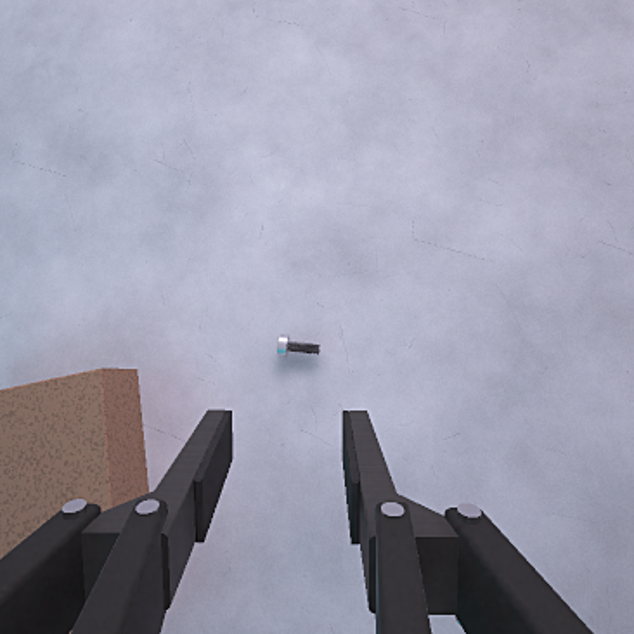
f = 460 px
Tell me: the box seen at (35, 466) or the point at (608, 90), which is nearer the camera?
box seen at (35, 466)
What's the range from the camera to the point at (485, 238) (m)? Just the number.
0.256
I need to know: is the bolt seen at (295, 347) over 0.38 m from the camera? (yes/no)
No.
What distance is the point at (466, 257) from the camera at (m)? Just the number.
0.255
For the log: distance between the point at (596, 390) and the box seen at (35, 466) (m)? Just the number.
0.276
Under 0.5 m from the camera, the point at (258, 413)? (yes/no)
Yes.
